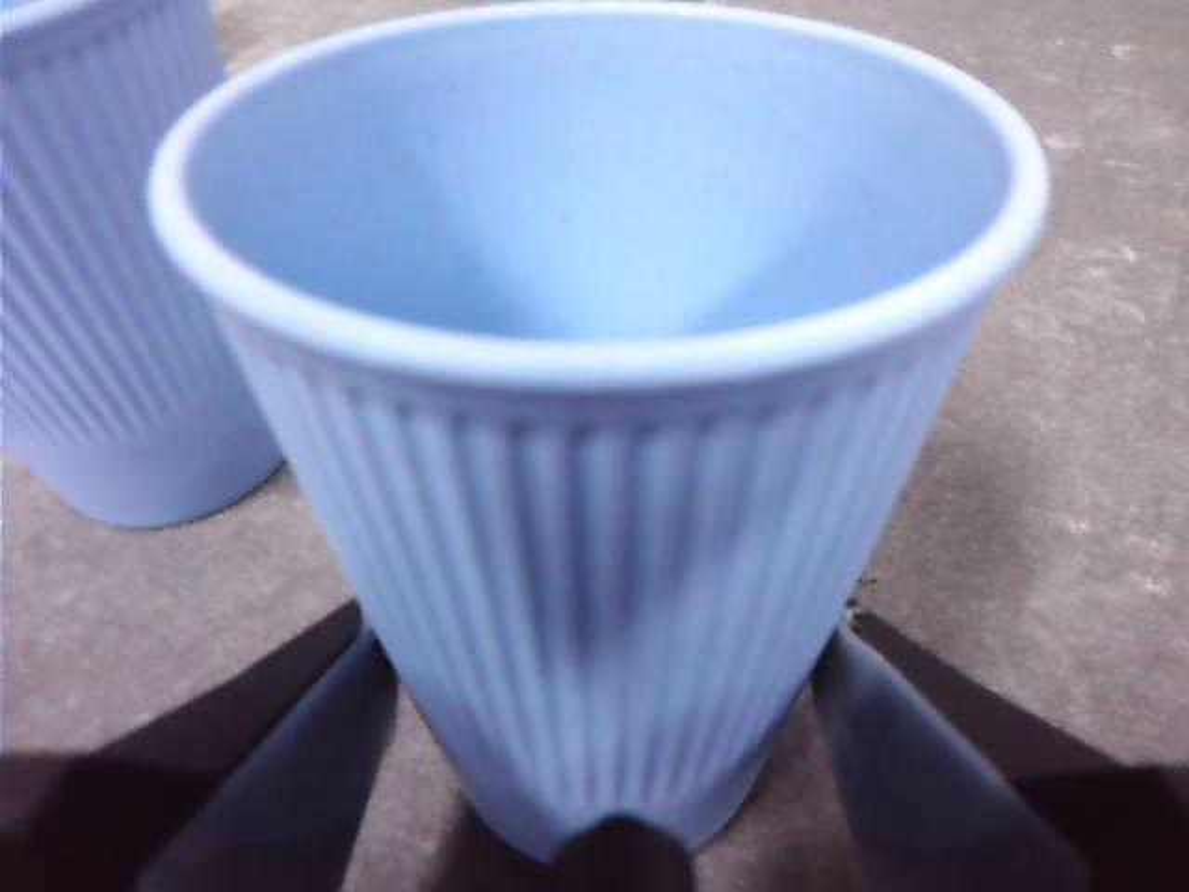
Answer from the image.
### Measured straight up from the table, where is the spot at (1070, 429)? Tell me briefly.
Its height is 0.0 inches.

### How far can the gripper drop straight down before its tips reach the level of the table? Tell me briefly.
The tips are 1.2 inches up.

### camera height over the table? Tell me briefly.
The camera is at 5.8 inches.

